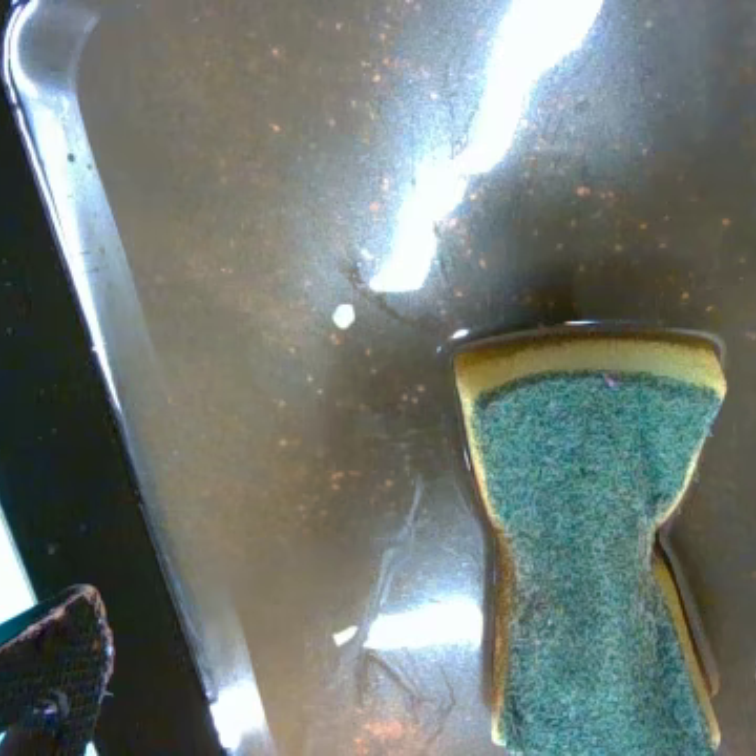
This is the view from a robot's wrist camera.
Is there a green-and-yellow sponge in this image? yes
